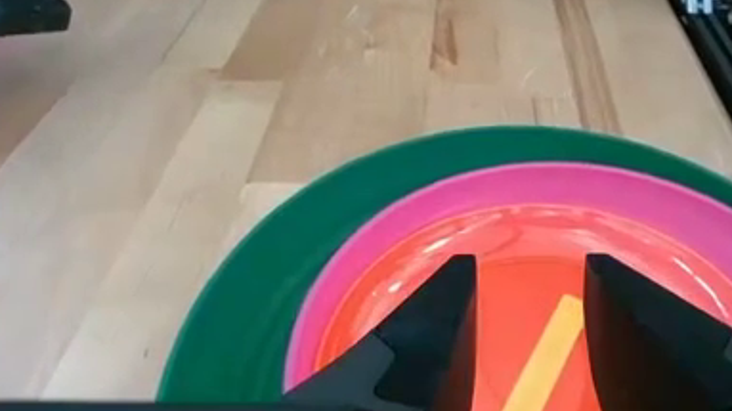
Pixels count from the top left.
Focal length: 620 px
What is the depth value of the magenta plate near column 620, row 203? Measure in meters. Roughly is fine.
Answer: roughly 0.26 m
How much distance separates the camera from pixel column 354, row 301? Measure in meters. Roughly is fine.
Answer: roughly 0.24 m
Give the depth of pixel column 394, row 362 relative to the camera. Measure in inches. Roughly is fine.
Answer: roughly 3 in
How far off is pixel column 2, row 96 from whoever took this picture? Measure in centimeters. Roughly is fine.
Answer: roughly 43 cm
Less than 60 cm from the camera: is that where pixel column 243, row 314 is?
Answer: yes
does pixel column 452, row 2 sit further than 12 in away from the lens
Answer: yes
